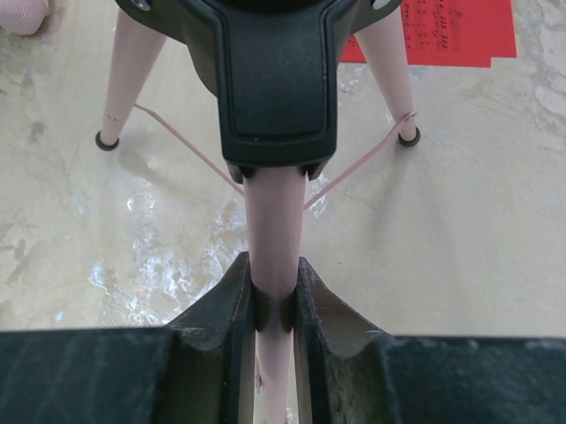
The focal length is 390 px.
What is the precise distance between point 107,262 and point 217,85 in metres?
0.31

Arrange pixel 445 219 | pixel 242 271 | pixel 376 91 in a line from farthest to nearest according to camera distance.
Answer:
pixel 376 91, pixel 445 219, pixel 242 271

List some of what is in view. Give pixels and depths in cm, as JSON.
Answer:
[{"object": "black hub", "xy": [272, 79], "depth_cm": 7.8}]

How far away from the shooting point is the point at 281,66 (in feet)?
0.26

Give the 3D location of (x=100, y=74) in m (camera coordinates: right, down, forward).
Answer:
(-0.187, -0.141, 0.391)

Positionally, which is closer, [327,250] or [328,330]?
[328,330]

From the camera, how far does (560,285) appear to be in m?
0.34

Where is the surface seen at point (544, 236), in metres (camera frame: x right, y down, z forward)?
(0.237, 0.022, 0.348)

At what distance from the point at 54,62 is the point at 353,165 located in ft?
1.07

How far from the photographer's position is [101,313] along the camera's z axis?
335mm

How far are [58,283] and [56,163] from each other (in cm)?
11.6

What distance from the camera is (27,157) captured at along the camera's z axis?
37.0 centimetres

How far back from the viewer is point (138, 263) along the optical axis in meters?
0.34

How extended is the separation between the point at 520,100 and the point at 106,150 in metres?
0.41

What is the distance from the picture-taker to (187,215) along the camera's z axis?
355 millimetres

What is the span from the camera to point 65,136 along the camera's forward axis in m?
0.38

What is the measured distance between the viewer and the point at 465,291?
13.26 inches

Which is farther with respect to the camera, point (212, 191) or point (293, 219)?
point (212, 191)
